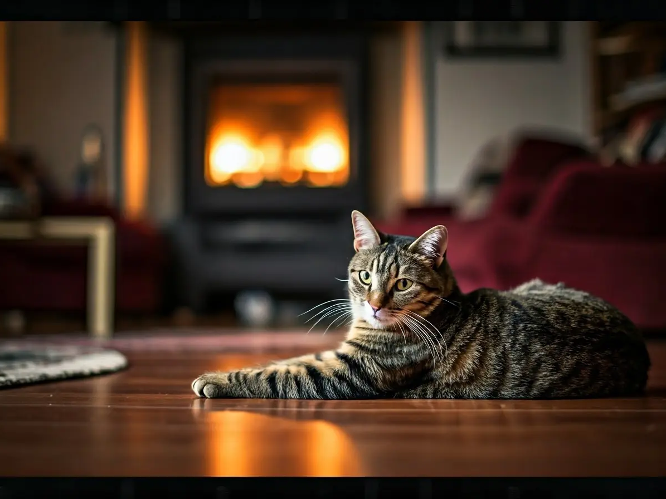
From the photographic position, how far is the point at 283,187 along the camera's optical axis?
3.97 meters

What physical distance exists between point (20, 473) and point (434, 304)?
645mm

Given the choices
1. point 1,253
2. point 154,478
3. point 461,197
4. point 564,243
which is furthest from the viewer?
point 461,197

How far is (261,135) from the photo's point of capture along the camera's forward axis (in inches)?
161

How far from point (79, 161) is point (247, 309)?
1480 mm

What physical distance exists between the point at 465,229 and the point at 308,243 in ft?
6.25

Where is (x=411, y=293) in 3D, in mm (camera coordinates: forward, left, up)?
(1031, -126, -70)

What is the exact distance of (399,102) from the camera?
419 cm

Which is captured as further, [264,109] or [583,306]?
[264,109]

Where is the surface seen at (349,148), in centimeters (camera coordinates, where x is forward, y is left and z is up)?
(400, -10, 62)

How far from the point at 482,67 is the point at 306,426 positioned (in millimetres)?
3737

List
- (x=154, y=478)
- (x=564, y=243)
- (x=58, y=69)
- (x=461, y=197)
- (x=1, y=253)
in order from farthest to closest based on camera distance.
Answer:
(x=58, y=69) > (x=461, y=197) > (x=1, y=253) > (x=564, y=243) > (x=154, y=478)

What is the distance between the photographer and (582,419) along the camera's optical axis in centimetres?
89

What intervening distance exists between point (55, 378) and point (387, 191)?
3.09m

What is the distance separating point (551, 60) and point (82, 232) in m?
3.12

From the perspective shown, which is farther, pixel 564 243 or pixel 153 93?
pixel 153 93

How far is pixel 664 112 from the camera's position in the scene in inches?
98.6

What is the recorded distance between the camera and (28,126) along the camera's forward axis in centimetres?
411

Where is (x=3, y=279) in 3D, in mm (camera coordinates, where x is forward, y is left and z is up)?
(2722, 1384, -125)

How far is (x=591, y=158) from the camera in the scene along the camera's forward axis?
9.09 ft

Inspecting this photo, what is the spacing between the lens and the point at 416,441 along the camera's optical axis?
768 mm

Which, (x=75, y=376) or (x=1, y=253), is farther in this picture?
(x=1, y=253)

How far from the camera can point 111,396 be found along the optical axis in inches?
43.4
